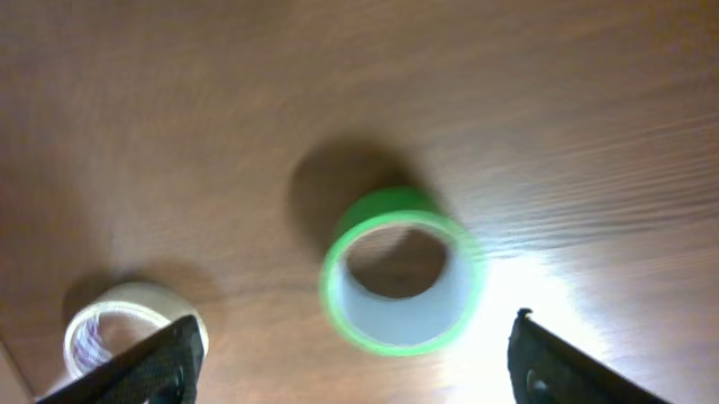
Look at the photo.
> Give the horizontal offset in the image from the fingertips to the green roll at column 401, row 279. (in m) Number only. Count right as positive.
+0.031
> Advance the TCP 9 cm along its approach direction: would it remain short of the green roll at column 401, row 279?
yes
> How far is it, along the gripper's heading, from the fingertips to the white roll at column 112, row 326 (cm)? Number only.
13.8
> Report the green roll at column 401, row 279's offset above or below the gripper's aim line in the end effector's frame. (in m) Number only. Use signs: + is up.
-0.088
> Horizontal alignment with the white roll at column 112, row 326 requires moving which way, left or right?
left
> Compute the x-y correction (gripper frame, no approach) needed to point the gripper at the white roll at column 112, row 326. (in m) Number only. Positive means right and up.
[-0.186, -0.130]
